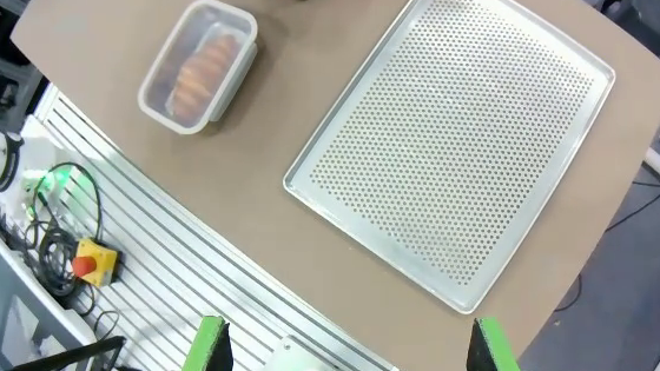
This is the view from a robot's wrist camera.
Please work out how wide the perforated metal tray @ (x=447, y=144) is.

0.309 meters

Tell me how far into the scene the perforated metal tray @ (x=447, y=144) sits, measured from the camera.

0.553 meters

